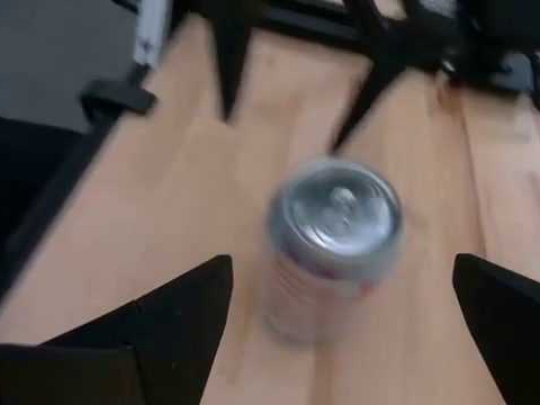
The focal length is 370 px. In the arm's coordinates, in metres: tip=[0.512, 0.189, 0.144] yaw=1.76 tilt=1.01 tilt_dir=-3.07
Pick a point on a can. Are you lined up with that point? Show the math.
Can: at (334, 215)
Spot straight below the gripper: (288, 375)
Error right in the image: about 0.004 m
Error up in the image: about 0.042 m
Image right, in the arm's axes = (cos(yaw), sin(yaw)) = (cos(1.76), sin(1.76)) = (-0.188, 0.982)
Image up, in the arm's axes = (-sin(yaw), cos(yaw)) = (-0.982, -0.188)
Move = error right * image right + error up * image up = 0.004 * (-0.188, 0.982) + 0.042 * (-0.982, -0.188) = (-0.042, -0.004) m
Goal = tip + move = (0.512, 0.189) + (-0.042, -0.004) = (0.470, 0.185) m
Distance to move = sqrt((-0.042)^2 + (-0.004)^2) = 0.042 m
Lined up (within 0.02 m)? 0.042 >= 0.02, so no
